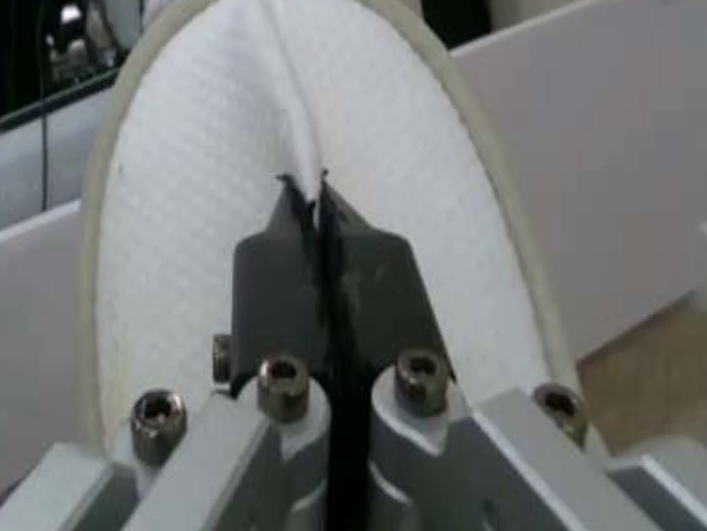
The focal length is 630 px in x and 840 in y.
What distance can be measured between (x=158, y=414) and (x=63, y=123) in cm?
108.3

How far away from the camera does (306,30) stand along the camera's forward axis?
0.152m

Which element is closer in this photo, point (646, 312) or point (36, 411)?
point (36, 411)

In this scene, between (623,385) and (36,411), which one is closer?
(36,411)

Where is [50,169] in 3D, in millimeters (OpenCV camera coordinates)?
(-534, -125, 1033)

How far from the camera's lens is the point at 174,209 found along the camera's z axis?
0.144 metres

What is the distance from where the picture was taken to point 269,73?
0.466 feet

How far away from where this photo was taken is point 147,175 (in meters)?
0.147

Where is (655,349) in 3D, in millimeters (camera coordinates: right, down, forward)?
(445, 93, 1031)

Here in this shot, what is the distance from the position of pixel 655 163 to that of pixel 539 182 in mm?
221

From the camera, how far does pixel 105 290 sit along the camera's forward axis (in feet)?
0.477

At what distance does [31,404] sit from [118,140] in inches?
21.35

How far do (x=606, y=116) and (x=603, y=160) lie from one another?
1.89 inches

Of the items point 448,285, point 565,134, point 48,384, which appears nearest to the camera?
point 448,285

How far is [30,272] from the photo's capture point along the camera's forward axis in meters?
0.573

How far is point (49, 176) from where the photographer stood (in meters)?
1.035

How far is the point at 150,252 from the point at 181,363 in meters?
0.022

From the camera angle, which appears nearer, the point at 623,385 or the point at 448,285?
the point at 448,285

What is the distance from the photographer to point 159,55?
0.506 feet

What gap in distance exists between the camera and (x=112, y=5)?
107.7 cm

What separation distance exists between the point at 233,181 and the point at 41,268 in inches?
20.37

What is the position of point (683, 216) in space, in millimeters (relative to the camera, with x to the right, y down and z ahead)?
(499, -59, 1055)

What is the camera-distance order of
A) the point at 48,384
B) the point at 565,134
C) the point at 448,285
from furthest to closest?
the point at 565,134, the point at 48,384, the point at 448,285
